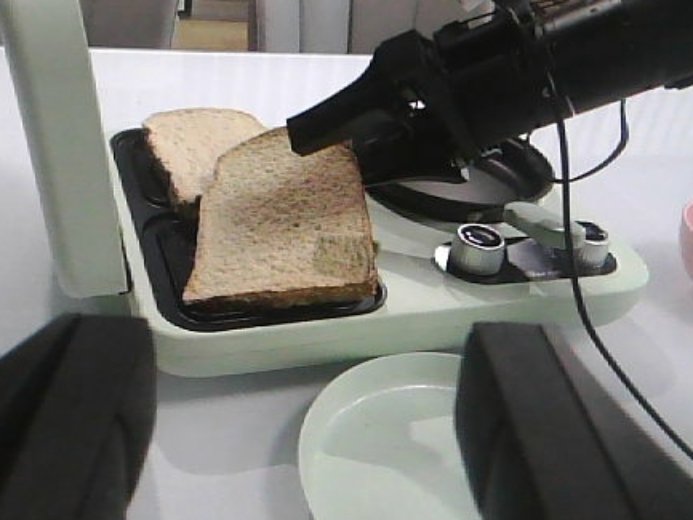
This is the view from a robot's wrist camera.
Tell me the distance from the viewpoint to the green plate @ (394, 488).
Approximately 419 millimeters.
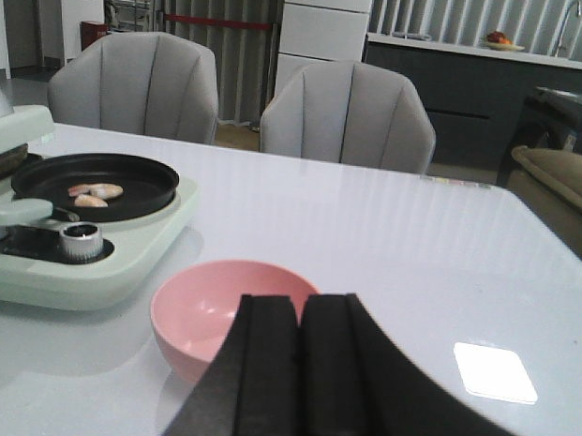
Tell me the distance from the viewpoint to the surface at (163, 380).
Approximately 355 millimeters.
